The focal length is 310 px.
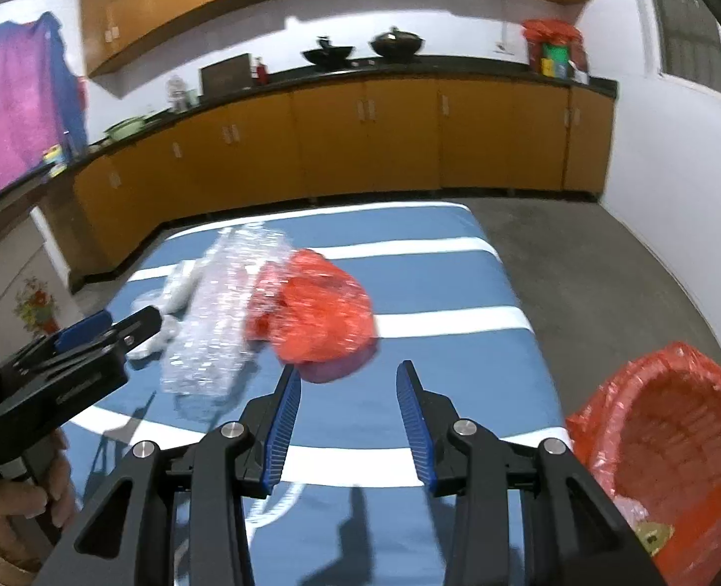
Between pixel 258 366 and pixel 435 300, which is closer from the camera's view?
pixel 258 366

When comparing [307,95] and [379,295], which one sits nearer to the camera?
[379,295]

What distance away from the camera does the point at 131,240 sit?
5.077ft

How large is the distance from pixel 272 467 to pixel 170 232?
222.8cm

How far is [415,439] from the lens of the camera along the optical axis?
0.087m

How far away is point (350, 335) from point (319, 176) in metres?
1.559

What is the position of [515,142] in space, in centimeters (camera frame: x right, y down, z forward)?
(86.3, -83.1, 139.7)

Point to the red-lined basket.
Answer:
(673, 433)

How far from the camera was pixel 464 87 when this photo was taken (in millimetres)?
1245

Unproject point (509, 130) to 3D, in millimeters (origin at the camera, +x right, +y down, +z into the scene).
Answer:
(816, -880, 1358)

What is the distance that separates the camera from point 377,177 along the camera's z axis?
1617 millimetres

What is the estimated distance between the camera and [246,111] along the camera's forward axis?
137.5cm

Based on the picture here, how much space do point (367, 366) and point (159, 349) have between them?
22.1 cm

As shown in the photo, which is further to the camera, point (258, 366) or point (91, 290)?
point (91, 290)

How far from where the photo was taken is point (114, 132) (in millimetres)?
1531

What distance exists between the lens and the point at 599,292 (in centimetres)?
96.0

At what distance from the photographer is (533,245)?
1.242 meters

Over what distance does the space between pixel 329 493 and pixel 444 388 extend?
112 mm
